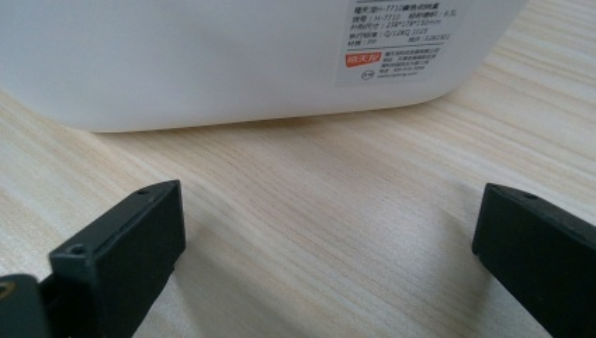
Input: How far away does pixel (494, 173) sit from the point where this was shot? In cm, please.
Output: 13.8 centimeters
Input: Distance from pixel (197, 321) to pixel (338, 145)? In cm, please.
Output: 9.7 centimeters
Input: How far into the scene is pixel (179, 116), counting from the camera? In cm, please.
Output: 13.1 centimeters
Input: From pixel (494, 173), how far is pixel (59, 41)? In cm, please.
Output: 17.4 centimeters
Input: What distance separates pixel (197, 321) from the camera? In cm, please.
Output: 12.0 centimeters
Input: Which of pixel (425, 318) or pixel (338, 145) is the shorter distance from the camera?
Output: pixel (425, 318)
